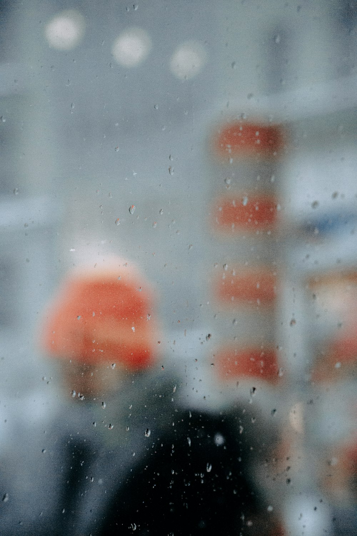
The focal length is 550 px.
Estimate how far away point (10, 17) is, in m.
1.229
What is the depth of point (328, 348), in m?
1.047
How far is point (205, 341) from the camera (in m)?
1.127
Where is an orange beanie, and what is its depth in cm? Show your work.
Position in the image: (102, 318)
Opposite edges: (45, 320), (151, 317)
Size in pixels = √((151 - 45)² + (320 - 317)²) = 106 px
Real size ≈ 23.0 cm
Depth = focal length × real size / size in pixels = 550 × 23.0 / 106 = 119.3 cm
